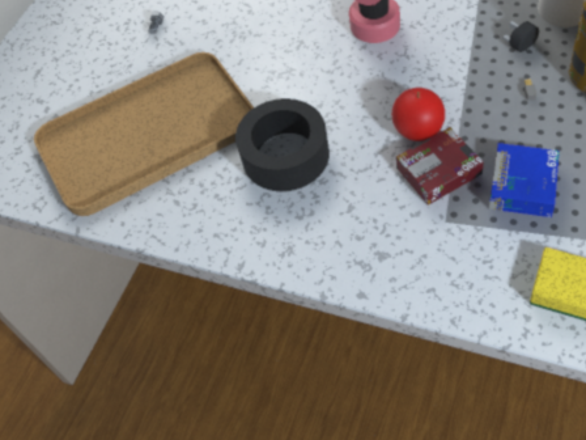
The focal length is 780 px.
The z-distance from the camera to the charger at (x=522, y=36) is 41.4 in.
The z-distance from the camera to the point at (x=39, y=144) is 43.0 in.
The z-distance from the camera to the point at (x=496, y=43) is 43.0 in.
The z-distance from the camera to the box at (x=438, y=165) is 37.7 in.
The z-distance from the camera to the point at (x=9, y=345) is 68.4 in.
